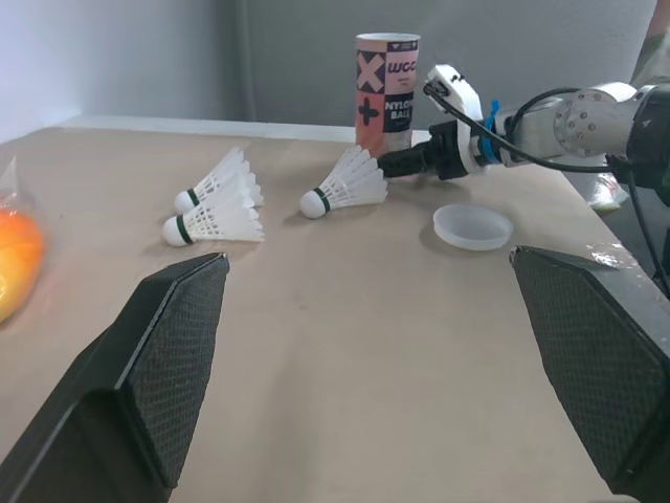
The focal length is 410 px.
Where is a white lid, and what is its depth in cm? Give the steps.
Location: (468, 225)
Edge pixels: (434, 227), (512, 227)
Size in pixels = 512 − 434 = 78 px
True size ≈ 6.9 cm
Depth = focal length × true size / size in pixels = 410 × 6.9 / 78 = 36.3 cm
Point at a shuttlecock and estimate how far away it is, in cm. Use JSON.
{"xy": [354, 182], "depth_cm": 39.7}
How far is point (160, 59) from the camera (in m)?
0.861
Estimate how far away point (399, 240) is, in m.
0.346
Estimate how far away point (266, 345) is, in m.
0.237
